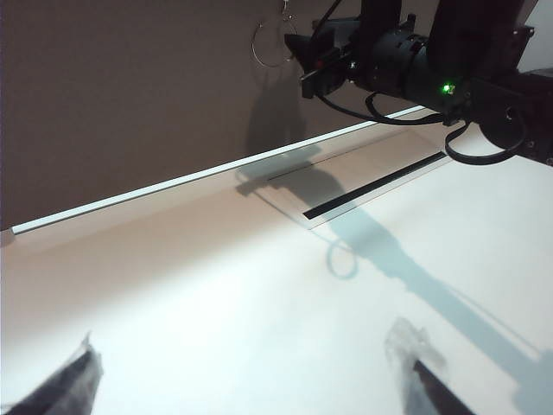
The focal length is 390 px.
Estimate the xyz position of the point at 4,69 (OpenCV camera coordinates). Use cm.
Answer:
(-21.4, -10.7, 30.1)

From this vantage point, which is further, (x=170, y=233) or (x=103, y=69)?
(x=170, y=233)

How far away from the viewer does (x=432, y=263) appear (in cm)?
51.7

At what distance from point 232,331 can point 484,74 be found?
312mm

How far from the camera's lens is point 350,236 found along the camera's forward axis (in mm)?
523

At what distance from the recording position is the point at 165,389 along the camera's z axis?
0.33 meters

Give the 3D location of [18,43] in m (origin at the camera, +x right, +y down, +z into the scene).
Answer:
(-0.200, -0.125, 0.296)

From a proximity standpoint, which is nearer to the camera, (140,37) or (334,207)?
(140,37)

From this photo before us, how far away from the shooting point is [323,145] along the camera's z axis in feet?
2.23

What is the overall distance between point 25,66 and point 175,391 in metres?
0.29

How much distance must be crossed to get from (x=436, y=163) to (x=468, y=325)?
348mm

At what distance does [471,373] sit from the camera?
40.7cm

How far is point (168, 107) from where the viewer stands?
16.70 inches

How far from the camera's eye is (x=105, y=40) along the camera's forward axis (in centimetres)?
33.7

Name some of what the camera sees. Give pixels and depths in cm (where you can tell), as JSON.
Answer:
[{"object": "small ring", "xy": [275, 41]}, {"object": "white table", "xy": [259, 303], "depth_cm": 41.5}]

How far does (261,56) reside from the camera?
1.516 ft

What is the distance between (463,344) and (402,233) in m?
0.17
